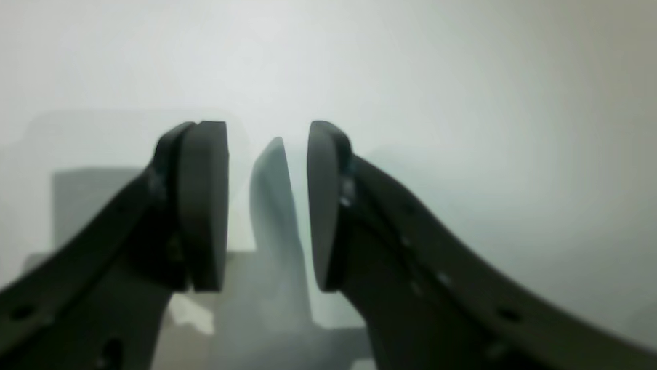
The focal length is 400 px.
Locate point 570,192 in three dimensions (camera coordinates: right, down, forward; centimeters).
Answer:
(10.3, 0.3, 18.2)

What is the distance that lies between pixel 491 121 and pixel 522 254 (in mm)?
59

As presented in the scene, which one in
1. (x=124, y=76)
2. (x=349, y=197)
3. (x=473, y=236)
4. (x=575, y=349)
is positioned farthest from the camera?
(x=473, y=236)

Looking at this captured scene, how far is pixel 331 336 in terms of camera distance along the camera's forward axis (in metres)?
0.160

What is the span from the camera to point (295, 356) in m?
0.157

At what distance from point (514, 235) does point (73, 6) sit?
0.185 m

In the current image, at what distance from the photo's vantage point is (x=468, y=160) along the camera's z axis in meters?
0.165

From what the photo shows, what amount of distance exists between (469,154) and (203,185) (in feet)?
0.384

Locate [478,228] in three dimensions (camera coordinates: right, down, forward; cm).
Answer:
(6.1, 1.8, 17.2)

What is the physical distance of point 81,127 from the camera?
0.397 feet

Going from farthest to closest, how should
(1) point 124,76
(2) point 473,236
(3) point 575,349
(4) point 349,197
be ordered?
(2) point 473,236
(1) point 124,76
(4) point 349,197
(3) point 575,349

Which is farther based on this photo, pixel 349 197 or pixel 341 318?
pixel 341 318

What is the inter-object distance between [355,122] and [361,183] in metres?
0.067

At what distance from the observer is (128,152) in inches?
4.98

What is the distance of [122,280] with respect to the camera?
0.067 m

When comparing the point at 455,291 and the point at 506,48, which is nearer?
the point at 455,291

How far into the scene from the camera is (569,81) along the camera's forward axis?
17.3cm

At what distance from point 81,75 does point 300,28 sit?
0.074 meters

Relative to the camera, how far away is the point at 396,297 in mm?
74

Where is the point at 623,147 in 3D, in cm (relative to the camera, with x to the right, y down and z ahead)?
(12.8, -1.6, 18.6)

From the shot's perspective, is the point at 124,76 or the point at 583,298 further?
the point at 583,298

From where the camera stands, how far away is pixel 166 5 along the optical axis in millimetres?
123

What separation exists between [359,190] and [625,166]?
162mm
